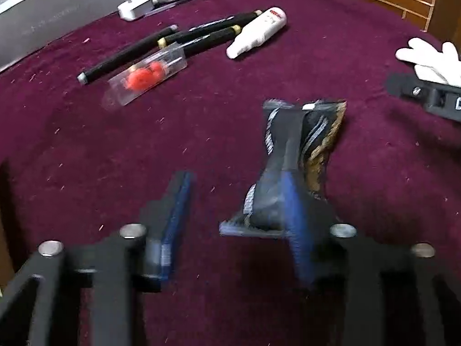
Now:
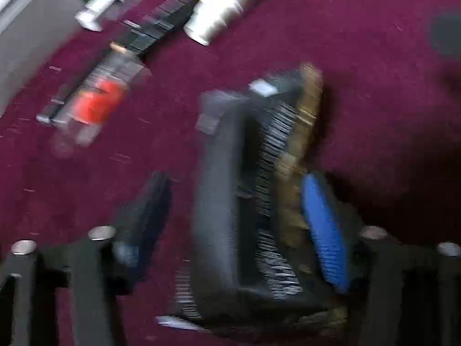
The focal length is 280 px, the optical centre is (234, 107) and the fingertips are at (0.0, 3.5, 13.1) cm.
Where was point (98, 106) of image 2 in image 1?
[144, 78]
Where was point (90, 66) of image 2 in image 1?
[130, 46]
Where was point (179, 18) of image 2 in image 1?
[215, 33]
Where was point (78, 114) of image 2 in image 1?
[127, 80]
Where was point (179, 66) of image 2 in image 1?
[211, 68]
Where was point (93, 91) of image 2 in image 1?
[143, 67]
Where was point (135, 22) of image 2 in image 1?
[173, 24]
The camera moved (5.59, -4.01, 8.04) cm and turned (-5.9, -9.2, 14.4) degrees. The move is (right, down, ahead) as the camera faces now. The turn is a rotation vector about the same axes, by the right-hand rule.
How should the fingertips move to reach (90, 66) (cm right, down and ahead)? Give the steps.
Match in image 1: (130, 46)
Lens distortion: too large to triangulate
Estimated depth ≈ 27.1 cm
Right of the camera ≈ -15.6 cm
Down from the camera ≈ -4.4 cm
From the fingertips = (right, down, depth) − fingertips = (-15.6, -4.4, 27.1) − (0.0, 3.5, 13.1) = (-15.6, -7.9, 14.0) cm
Between the fingers? no
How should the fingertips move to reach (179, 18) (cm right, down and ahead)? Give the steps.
Match in image 1: (215, 33)
Lens distortion: small
With the camera's turn undone = (215, 33) rotated by (5.9, 9.2, -14.4) degrees = (238, 3)
Shift in x = 238 − 179 = 59 px
Pixels from centre = 238 − 234 = 4 px
Depth = (focal length × move right − pixels from centre × move ahead) ÷ shift = (280 × 5.59 − 4 × 8.04) ÷ 59 = (1565.2 − 32.16) ÷ 59 = 1533.04 ÷ 59 = 26.0 cm
Right of the camera ≈ -5.4 cm
Down from the camera ≈ -8.7 cm
From the fingertips = (right, down, depth) − fingertips = (-5.4, -8.7, 26.0) − (0.0, 3.5, 13.1) = (-5.4, -12.2, 12.9) cm
Between the fingers? no
